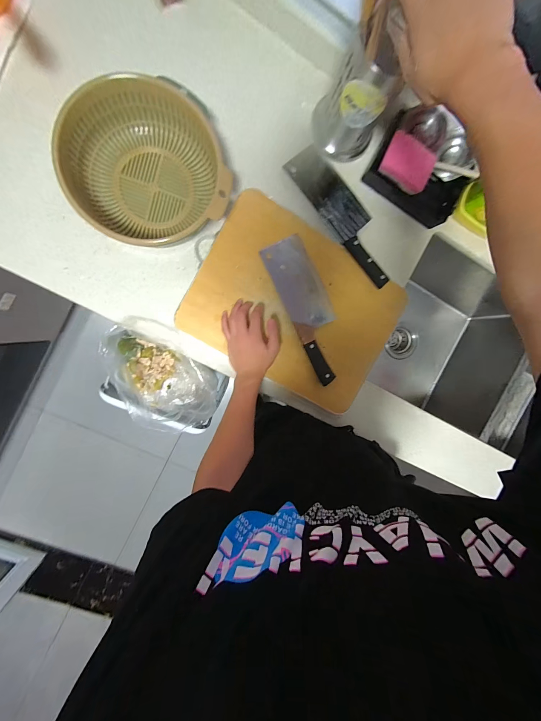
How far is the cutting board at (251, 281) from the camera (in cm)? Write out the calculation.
Opposite edges: (207, 253), (381, 351)
True size ≈ 38.9 cm
Apparent size = √((381 − 207)² + (351 − 253)²) = 200 px
Focal length ≈ 270 px
Depth = focal length × true size / apparent size = 270 × 38.9 / 200 = 52.5 cm
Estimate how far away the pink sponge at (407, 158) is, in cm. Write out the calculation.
Opposite edges: (386, 149), (430, 178)
True size ≈ 9.4 cm
Apparent size = √((430 − 386)² + (178 − 149)²) = 53 px
Depth = focal length × true size / apparent size = 270 × 9.4 / 53 = 47.9 cm
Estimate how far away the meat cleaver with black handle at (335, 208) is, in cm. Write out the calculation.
Opposite edges: (293, 157), (389, 280)
True size ≈ 30.1 cm
Apparent size = √((389 − 293)² + (280 − 157)²) = 156 px
Depth = focal length × true size / apparent size = 270 × 30.1 / 156 = 52.1 cm
